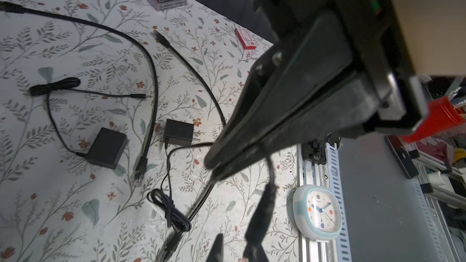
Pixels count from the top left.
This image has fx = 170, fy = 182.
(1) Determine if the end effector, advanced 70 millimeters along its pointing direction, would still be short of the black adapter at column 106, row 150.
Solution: Yes
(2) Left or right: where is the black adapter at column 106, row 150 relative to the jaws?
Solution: Left
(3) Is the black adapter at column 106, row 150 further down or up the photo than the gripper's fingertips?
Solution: Up
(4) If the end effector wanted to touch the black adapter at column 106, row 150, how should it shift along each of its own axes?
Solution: 184 millimeters to the left, 31 millimeters down, 161 millimeters forward
